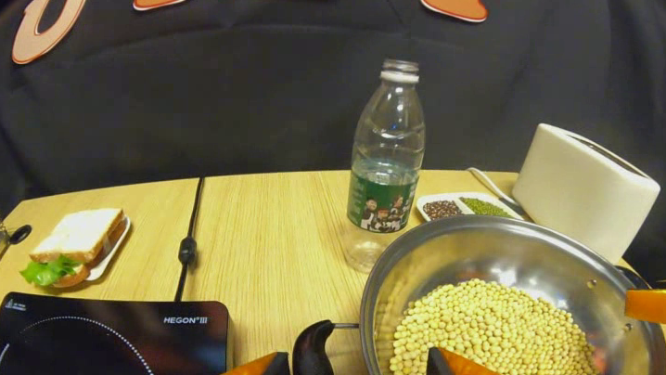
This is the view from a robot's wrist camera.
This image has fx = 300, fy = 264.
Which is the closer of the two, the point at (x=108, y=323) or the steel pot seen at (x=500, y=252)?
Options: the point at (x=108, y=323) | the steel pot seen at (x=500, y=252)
the point at (x=108, y=323)
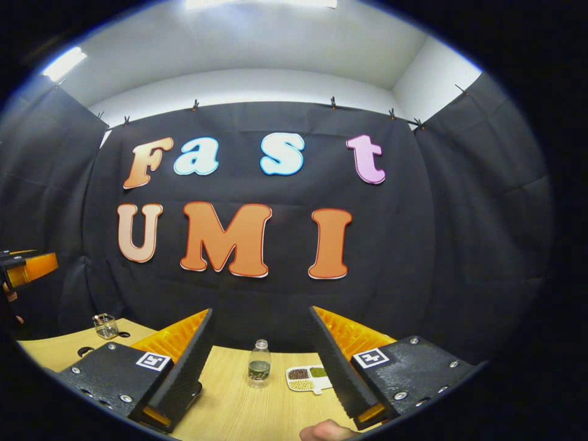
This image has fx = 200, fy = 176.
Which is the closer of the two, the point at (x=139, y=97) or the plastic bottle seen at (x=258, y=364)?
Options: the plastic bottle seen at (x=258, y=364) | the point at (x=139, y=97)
the plastic bottle seen at (x=258, y=364)
